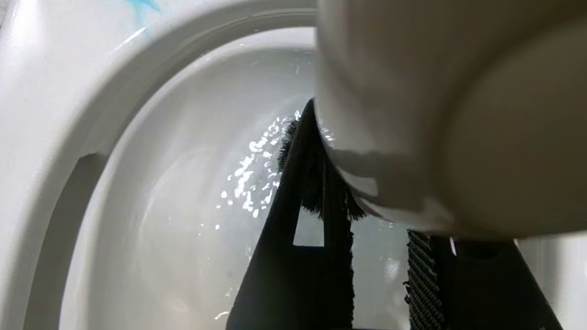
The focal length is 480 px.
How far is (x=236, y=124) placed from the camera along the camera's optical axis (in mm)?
376

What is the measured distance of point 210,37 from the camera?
0.928ft

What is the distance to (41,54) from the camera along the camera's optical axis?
25.5cm

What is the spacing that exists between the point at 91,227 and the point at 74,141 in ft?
0.254

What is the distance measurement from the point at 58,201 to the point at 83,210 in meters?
0.030

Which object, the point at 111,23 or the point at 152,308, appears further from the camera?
the point at 152,308

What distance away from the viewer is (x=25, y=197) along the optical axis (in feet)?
0.847

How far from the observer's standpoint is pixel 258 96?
14.27 inches

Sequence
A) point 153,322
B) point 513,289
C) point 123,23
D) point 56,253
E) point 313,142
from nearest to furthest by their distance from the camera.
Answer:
point 513,289 → point 313,142 → point 123,23 → point 56,253 → point 153,322

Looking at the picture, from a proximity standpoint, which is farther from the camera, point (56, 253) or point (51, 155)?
point (56, 253)

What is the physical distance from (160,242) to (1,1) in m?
0.229

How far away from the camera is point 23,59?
256 millimetres

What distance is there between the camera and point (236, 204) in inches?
15.98

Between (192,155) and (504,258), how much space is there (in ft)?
1.005

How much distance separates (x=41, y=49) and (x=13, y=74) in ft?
0.065

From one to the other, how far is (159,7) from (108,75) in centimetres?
4.5

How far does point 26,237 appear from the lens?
0.263m

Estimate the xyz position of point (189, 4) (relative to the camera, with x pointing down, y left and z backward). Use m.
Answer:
(-0.085, 0.055, -0.249)

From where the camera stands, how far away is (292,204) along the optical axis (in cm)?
9.7

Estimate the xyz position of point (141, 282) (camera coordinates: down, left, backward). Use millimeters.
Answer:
(87, 113, -372)

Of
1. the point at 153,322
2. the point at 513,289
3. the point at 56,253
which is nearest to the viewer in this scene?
the point at 513,289

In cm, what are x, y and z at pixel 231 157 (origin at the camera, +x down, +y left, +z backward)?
(-0.7, 4.9, -39.1)

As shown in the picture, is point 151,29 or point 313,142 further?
point 151,29
